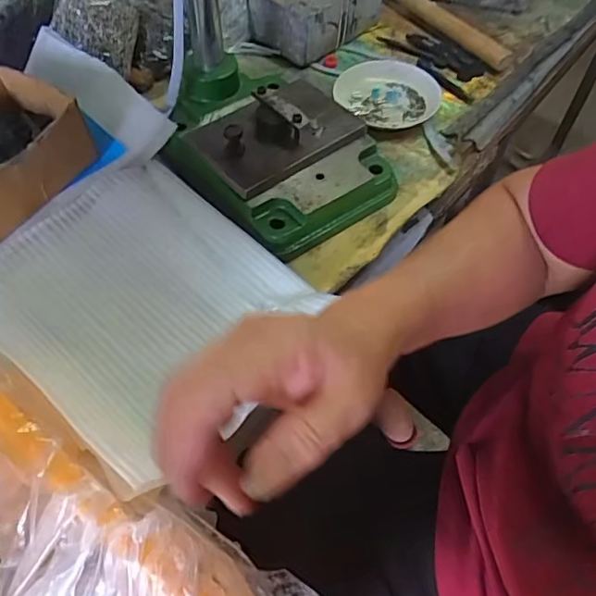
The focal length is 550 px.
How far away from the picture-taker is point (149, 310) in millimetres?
467

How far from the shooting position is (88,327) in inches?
17.79

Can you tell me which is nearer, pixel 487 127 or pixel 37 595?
pixel 37 595

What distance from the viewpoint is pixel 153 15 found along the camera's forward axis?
2.047 feet

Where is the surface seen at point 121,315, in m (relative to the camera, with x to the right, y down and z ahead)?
(-0.148, 0.014, 0.461)

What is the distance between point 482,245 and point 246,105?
0.311 metres

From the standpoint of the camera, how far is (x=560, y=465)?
11.08 inches

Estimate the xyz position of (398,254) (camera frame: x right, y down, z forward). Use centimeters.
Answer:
(9.4, -4.0, 51.7)

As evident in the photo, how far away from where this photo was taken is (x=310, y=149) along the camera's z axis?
503 millimetres

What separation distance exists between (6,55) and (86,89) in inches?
3.93

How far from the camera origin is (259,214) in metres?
0.487

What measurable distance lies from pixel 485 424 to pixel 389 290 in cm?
18.9

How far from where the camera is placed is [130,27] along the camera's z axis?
1.968ft

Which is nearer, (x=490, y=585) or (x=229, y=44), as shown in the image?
(x=490, y=585)

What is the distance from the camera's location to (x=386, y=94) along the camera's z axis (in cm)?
61.4

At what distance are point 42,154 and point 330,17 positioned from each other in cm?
35.4

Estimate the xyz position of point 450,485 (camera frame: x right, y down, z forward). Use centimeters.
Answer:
(11.1, 13.6, 40.0)

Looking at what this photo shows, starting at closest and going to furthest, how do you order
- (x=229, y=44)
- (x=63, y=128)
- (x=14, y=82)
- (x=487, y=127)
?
1. (x=63, y=128)
2. (x=14, y=82)
3. (x=487, y=127)
4. (x=229, y=44)

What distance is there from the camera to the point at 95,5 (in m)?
0.577

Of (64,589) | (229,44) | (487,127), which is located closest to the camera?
(64,589)

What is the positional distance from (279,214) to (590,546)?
0.340 m

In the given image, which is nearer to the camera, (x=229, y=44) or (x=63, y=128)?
(x=63, y=128)

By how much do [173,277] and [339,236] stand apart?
0.506 feet
